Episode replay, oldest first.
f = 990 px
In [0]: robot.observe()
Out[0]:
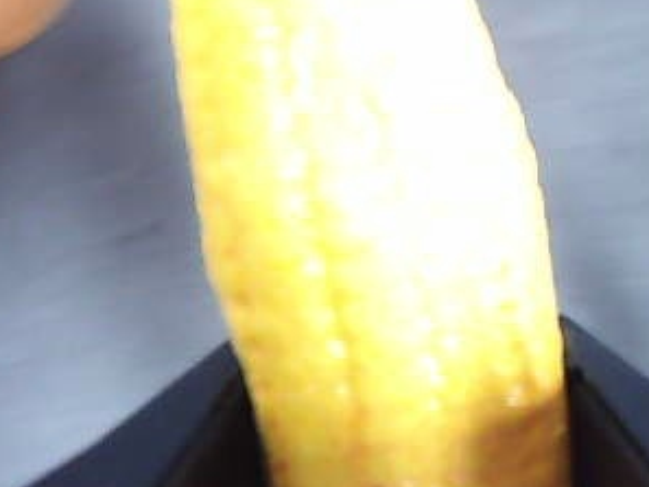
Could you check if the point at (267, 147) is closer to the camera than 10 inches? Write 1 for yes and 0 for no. 1
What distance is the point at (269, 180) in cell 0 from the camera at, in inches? 4 inches
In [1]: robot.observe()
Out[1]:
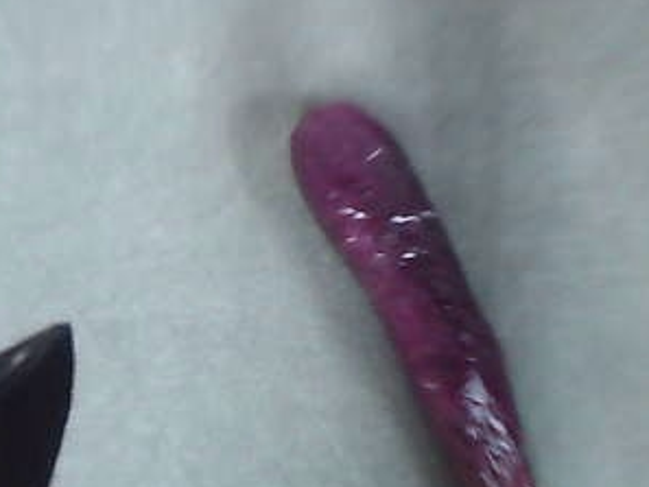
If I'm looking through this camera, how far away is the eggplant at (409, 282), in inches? 13 inches
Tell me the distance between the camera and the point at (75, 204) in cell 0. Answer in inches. 13 inches
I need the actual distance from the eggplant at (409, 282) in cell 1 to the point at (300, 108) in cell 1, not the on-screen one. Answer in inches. 4 inches
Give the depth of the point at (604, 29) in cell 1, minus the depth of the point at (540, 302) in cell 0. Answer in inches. 10 inches
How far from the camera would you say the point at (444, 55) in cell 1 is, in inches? 15 inches
